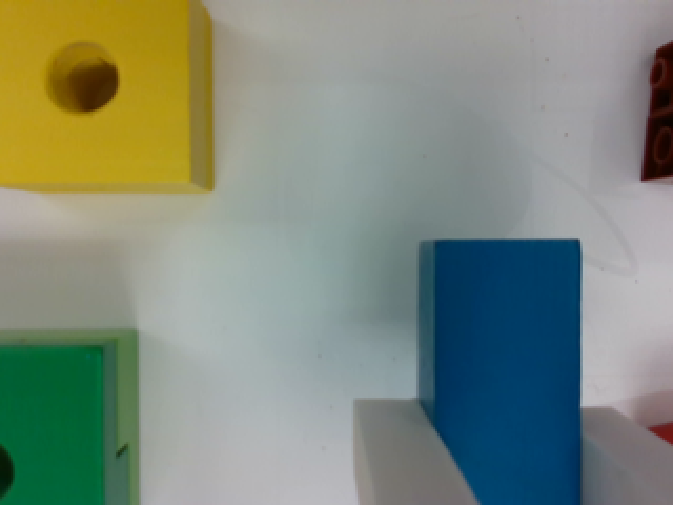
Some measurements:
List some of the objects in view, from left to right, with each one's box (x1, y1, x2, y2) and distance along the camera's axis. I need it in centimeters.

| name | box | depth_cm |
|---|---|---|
| yellow block with hole | [0, 0, 212, 194] | 17.7 |
| green block | [0, 330, 139, 505] | 15.5 |

